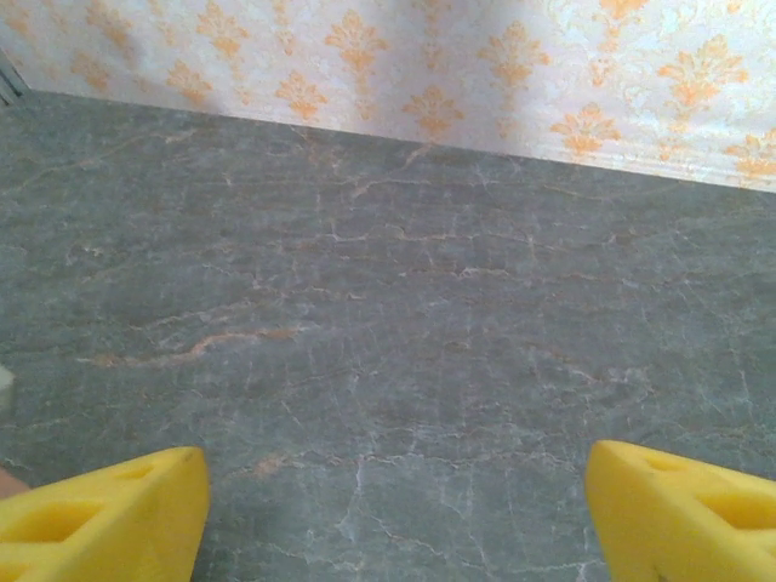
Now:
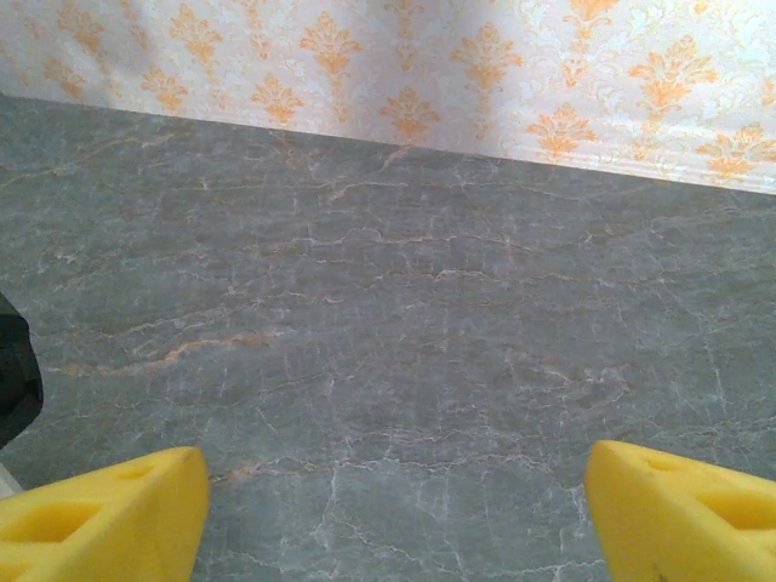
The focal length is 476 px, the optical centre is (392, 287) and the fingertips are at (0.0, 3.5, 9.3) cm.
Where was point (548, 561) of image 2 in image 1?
[572, 559]
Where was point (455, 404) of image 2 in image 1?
[479, 401]
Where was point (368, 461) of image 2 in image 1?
[393, 456]
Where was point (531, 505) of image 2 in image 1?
[555, 502]
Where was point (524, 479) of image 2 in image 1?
[548, 477]
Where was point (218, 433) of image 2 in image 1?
[245, 425]
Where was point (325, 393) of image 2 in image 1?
[349, 388]
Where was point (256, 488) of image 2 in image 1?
[282, 480]
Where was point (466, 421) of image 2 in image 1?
[490, 418]
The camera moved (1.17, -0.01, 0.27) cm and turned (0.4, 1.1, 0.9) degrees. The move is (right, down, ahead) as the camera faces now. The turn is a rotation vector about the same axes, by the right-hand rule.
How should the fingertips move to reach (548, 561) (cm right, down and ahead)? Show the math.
In image 1: (572, 559)
Lens distortion: small
Corrected for the turn = (572, 559) rotated by (-0.4, -1.1, -0.9) degrees = (567, 559)
Parallax in x = 567 - 548 = 19 px
Pixels from centre = 567 - 392 = 175 px
Depth = (focal length * move right - pixels from centre * move ahead) / parallax = (476 * 1.17 - 175 * 0.27) / 19 = (556.92 - 47.25) / 19 = 509.67 / 19 = 26.8 cm
Right of the camera ≈ 8.9 cm
Down from the camera ≈ 15.7 cm
From the fingertips = (right, down, depth) - fingertips = (8.9, 15.7, 26.8) - (0.0, 3.5, 9.3) = (8.9, 12.2, 17.5) cm
Between the fingers? no
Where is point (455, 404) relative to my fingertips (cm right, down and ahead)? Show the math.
In image 1: (479, 401)
Lens distortion: small
Corrected for the turn = (479, 401) rotated by (-0.4, -1.1, -0.9) degrees = (472, 403)
Parallax in x = 472 - 455 = 17 px
Pixels from centre = 472 - 392 = 80 px
Depth = (focal length * move right - pixels from centre * move ahead) / parallax = (476 * 1.17 - 80 * 0.27) / 17 = (556.92 - 21.6) / 17 = 535.32 / 17 = 31.5 cm
Right of the camera = (x - centre x) * depth / focal length = (455 - 392) * 31.5 / 476 = 4.2 cm
Down from the camera = (y - centre y) * depth / focal length = (404 - 287) * 31.5 / 476 = 7.7 cm
From the fingertips = (right, down, depth) - fingertips = (4.2, 7.7, 31.5) - (0.0, 3.5, 9.3) = (4.2, 4.2, 22.2) cm
Between the fingers? no
